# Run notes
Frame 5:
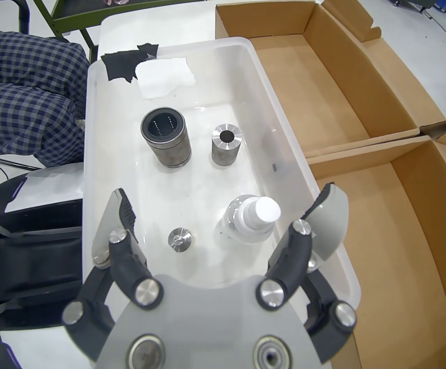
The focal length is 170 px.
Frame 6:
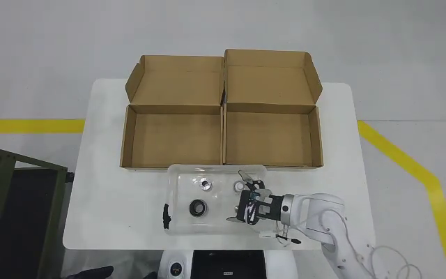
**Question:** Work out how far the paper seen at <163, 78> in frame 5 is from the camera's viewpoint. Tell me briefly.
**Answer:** 222 mm, roughly.

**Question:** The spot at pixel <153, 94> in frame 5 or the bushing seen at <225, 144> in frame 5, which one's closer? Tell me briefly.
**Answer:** Going with the bushing seen at <225, 144> in frame 5.

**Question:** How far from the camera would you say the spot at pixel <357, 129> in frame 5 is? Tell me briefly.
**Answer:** I'd say 273 mm.

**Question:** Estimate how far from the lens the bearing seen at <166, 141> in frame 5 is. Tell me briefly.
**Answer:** Depth: 184 mm.

